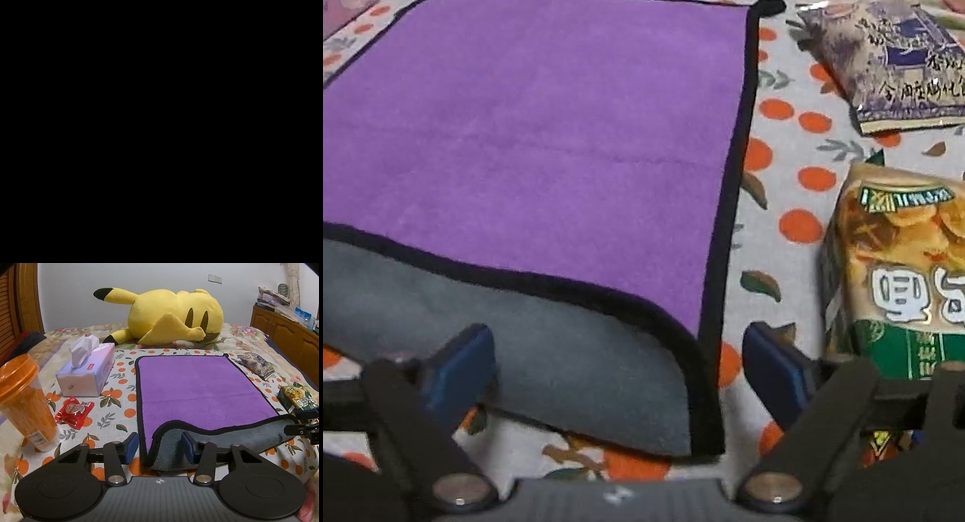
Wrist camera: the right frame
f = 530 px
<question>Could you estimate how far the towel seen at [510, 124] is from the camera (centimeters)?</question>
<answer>~28.2 centimeters.</answer>
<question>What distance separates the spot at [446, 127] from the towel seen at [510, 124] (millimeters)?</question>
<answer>~39 millimeters.</answer>
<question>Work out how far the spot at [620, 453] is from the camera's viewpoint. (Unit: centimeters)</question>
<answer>~17.4 centimeters.</answer>
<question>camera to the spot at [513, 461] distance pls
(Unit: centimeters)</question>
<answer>~17.1 centimeters.</answer>
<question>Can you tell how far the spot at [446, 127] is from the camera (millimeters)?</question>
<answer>~282 millimeters.</answer>
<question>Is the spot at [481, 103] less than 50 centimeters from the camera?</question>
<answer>Yes.</answer>
